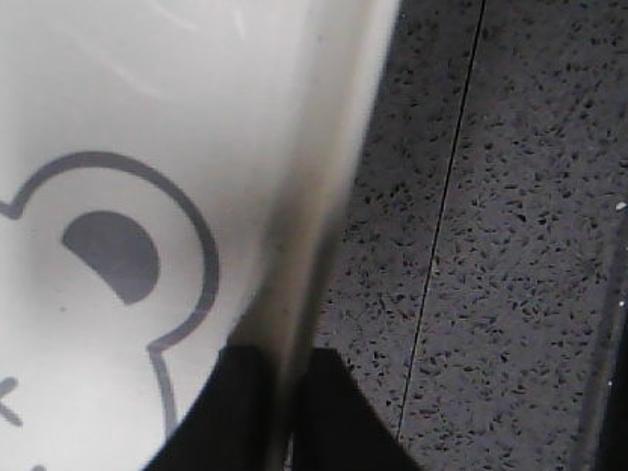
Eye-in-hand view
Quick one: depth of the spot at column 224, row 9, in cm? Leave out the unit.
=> 11.2
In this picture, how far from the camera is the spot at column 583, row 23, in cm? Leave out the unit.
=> 24.1
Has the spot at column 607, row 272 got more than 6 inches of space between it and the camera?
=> yes
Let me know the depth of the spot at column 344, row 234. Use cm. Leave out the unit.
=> 24.7
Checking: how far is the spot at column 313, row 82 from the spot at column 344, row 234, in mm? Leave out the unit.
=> 132
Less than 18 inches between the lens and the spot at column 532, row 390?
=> yes
